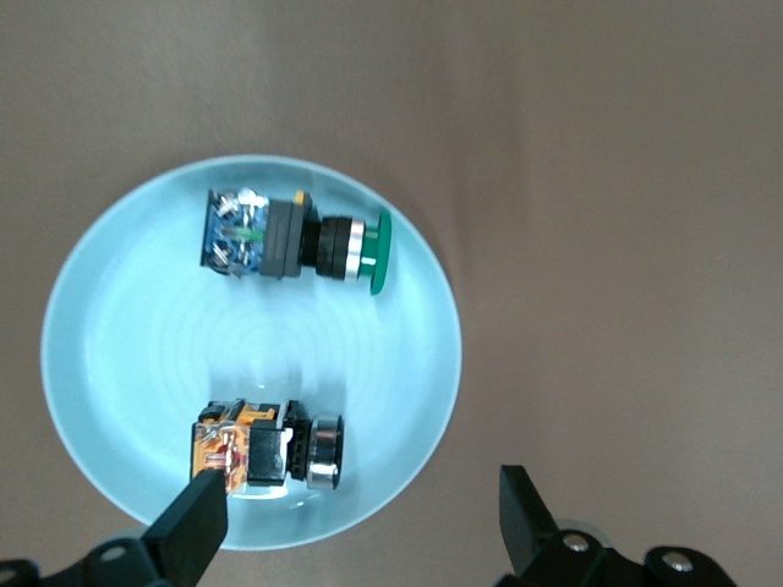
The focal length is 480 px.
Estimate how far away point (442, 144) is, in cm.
23.4
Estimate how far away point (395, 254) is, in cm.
22.8
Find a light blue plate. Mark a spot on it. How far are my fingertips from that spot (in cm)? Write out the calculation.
Where the fingertips would meet: at (365, 477), depth: about 16.4 cm
Light blue plate: at (153, 335), depth: about 22.4 cm
Ahead = object depth - fingertip depth = 22.4 - 16.4 = 6.0 cm
Right of the fingertips: about -10.4 cm
Down from the fingertips: about -4.5 cm
Distance = sqrt(ahead^2 + right^2 + down^2) = sqrt(6.0^2 + (-10.4)^2 + (-4.5)^2) = 12.8 cm
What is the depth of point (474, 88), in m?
0.232
